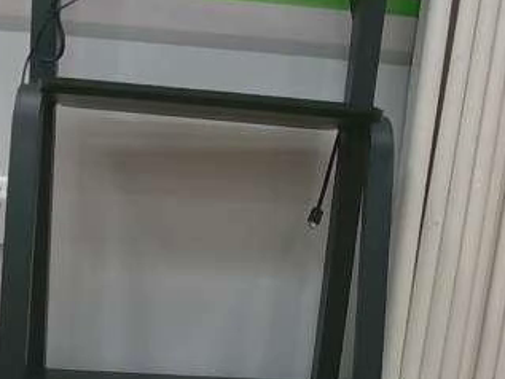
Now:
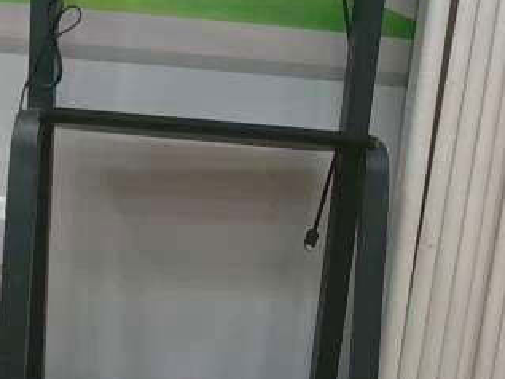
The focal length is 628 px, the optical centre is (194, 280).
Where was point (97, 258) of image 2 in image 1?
[99, 238]
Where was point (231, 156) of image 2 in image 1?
[234, 135]
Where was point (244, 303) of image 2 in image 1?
[247, 284]
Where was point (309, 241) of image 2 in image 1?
[313, 218]
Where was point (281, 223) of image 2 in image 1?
[284, 203]
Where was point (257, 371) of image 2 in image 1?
[260, 353]
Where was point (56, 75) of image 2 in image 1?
[58, 50]
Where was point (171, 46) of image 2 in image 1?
[173, 24]
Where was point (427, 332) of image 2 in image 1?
[432, 310]
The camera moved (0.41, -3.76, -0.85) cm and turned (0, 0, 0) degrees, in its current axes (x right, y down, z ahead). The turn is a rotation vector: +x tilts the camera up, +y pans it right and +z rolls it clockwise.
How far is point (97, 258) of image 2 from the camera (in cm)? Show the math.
Match in image 1: (99, 238)
Lens distortion: small
With the camera's turn undone = (99, 238) rotated by (0, 0, 0) degrees = (99, 238)
Shift in y = 238 − 258 = -20 px
Pixels from centre = 238 − 280 = -42 px
Depth = (focal length × move down − pixels from centre × move ahead) ÷ shift = (628 × (-3.76) − (-42) × (-0.85)) ÷ (-20) = (-2361.28 − 35.7) ÷ (-20) = -2396.98 ÷ (-20) = 119.8 cm
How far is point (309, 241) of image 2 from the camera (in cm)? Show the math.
Match in image 1: (313, 218)
Lens distortion: small
With the camera's turn undone = (313, 218) rotated by (0, 0, 0) degrees = (313, 218)
Shift in y = 218 − 241 = -23 px
Pixels from centre = 218 − 280 = -62 px
Depth = (focal length × move down − pixels from centre × move ahead) ÷ shift = (628 × (-3.76) − (-62) × (-0.85)) ÷ (-23) = (-2361.28 − 52.7) ÷ (-23) = -2413.98 ÷ (-23) = 105.0 cm
